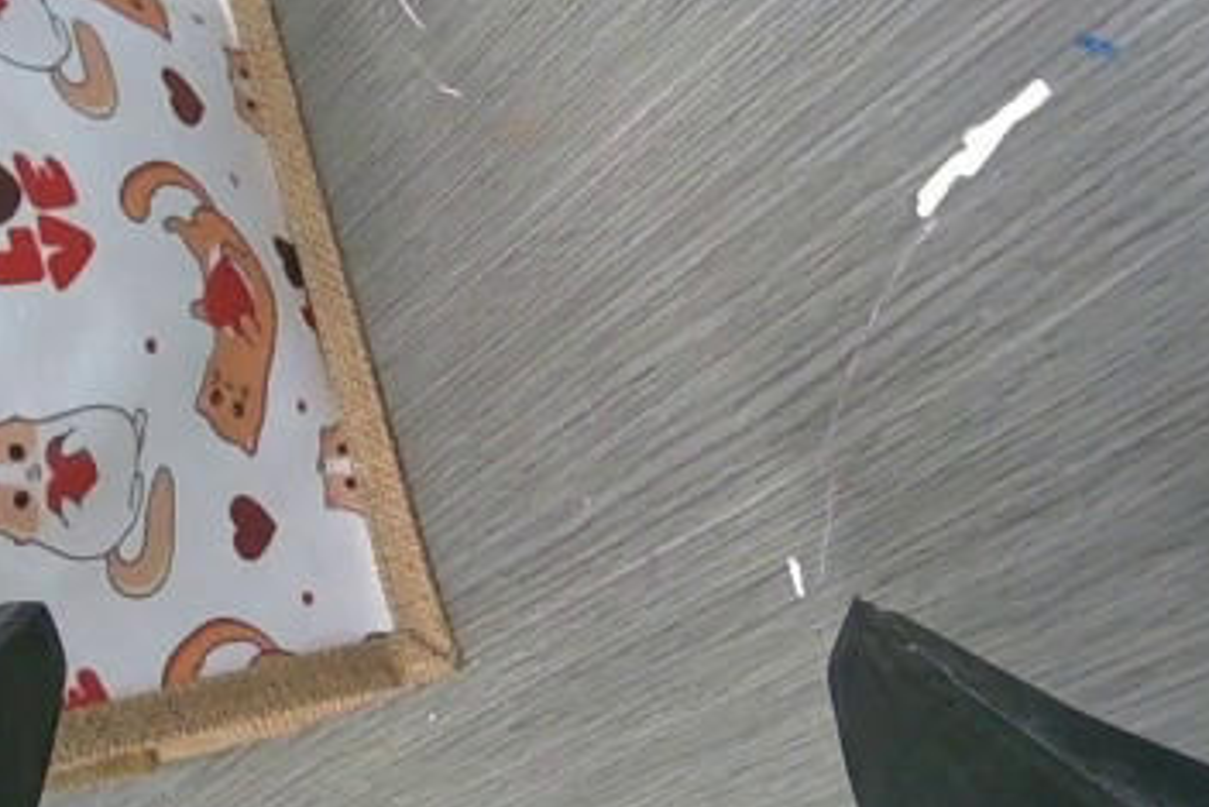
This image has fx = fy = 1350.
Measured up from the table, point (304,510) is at 0.026 meters.
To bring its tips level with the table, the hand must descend 0.146 meters.
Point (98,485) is 0.091 meters above the table.
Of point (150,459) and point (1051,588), point (150,459) is higher.
